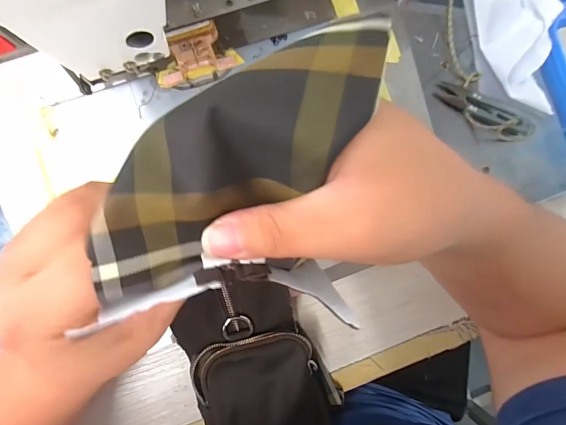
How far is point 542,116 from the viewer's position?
0.36 metres

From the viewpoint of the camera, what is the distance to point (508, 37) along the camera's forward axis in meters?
0.35

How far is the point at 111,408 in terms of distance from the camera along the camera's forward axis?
12.84 inches

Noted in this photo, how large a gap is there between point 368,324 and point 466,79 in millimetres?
281

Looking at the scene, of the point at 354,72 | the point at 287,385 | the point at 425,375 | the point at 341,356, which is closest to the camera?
the point at 354,72

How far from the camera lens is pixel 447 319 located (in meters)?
0.36

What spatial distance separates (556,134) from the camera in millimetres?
362

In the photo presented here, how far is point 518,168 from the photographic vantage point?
0.35 meters

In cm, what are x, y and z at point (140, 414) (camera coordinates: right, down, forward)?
(-14.4, 20.3, 33.0)

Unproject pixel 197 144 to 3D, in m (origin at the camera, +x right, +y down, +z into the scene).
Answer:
(-0.033, -0.026, 0.127)

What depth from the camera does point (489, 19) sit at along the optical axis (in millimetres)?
350

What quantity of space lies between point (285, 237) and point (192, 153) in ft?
0.16

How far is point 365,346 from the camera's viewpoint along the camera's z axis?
0.35m

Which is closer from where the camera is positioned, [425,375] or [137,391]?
[137,391]

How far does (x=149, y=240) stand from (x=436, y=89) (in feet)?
1.12

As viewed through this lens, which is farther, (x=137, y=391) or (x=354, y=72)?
(x=137, y=391)

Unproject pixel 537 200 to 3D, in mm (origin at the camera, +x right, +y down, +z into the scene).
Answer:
(274, -13, 358)

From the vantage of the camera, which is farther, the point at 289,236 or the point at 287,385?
the point at 287,385

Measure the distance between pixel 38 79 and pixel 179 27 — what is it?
7.01 inches

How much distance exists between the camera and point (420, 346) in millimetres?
352

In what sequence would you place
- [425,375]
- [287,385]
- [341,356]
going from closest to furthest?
[287,385] → [341,356] → [425,375]

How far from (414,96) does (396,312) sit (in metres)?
0.23

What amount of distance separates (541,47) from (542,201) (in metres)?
0.16
